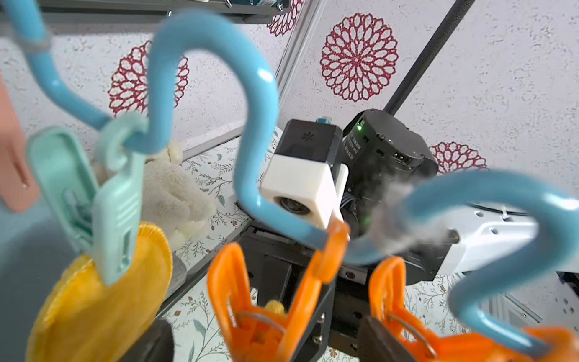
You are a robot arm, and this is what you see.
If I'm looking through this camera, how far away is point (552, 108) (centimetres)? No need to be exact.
63 centimeters
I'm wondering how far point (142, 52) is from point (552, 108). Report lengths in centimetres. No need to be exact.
83 centimeters
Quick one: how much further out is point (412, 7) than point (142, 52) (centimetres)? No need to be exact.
23 centimeters
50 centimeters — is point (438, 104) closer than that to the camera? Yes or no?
No
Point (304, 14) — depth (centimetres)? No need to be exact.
80 centimeters
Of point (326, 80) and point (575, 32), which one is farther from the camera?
Point (326, 80)
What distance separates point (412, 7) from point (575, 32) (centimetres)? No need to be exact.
31 centimeters
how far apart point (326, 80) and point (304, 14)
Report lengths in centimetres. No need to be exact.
18 centimeters
